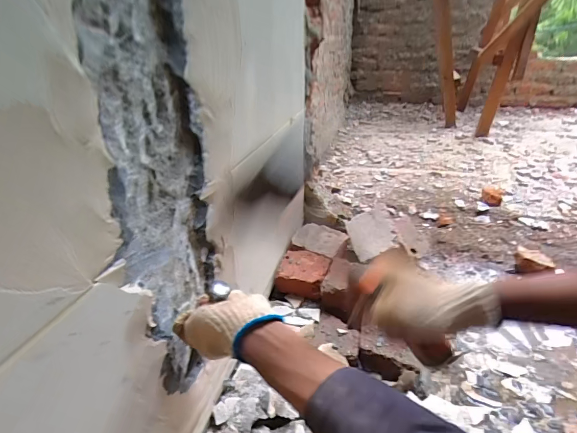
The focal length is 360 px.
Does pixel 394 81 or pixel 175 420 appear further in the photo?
pixel 394 81

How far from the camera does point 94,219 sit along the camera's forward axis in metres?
0.278

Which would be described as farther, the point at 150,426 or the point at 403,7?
the point at 403,7

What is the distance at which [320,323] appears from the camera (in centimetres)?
70.0

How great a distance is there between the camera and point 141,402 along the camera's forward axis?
1.170 ft

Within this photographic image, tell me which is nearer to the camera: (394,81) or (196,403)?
(196,403)

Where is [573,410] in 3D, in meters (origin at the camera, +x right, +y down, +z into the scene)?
(0.461, 0.315, 0.577)

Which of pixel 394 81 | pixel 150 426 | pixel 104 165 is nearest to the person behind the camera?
pixel 104 165

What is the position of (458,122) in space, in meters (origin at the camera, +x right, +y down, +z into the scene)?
(1.029, -0.571, 2.157)

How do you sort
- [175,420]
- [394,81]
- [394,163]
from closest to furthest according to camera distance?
1. [175,420]
2. [394,163]
3. [394,81]

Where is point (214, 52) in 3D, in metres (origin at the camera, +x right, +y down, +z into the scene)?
(-0.087, -0.194, 0.421)

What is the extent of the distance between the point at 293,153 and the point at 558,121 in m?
2.013

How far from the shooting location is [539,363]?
645mm

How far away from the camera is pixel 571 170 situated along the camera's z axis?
1370 mm

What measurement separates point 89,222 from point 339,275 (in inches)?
21.50

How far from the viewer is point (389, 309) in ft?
1.076

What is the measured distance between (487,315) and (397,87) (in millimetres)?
2579

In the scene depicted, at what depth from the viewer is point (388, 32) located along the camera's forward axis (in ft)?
7.957

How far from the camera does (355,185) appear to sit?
1303 mm

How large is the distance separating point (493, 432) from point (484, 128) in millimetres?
1660

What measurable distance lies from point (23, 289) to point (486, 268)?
3.167 ft

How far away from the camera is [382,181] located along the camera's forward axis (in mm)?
1346

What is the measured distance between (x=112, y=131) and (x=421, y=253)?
781 millimetres
